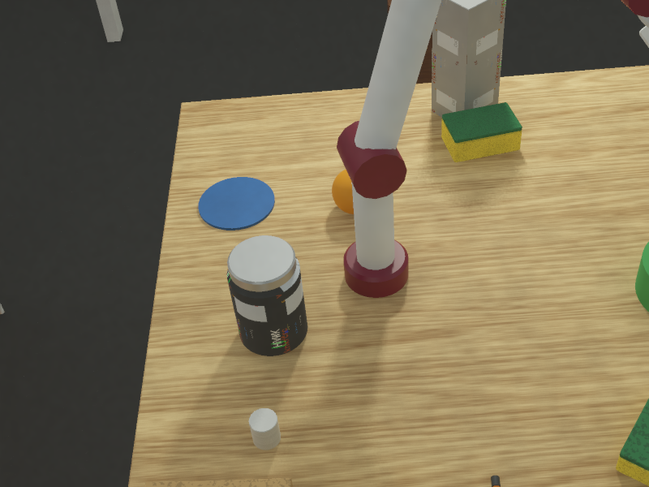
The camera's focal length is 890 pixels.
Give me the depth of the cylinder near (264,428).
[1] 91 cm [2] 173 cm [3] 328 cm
[1]
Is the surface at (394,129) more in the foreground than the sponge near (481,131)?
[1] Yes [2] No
[1]
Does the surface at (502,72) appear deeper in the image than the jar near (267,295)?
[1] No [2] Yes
[2]
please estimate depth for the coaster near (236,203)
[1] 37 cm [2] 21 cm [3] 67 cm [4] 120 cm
[4]
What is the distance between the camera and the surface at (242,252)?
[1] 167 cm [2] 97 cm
[2]
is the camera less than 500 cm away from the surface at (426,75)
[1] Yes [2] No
[1]
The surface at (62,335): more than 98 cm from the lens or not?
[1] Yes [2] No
[1]
